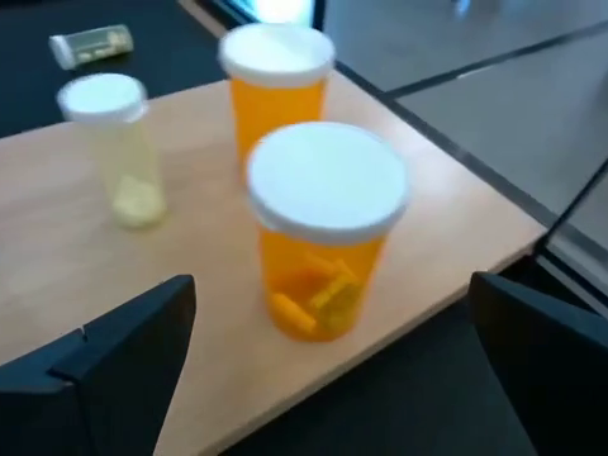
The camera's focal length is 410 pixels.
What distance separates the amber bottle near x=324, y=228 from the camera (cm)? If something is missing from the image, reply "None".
10 centimetres
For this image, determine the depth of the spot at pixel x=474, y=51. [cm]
217 centimetres
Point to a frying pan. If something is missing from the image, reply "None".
None
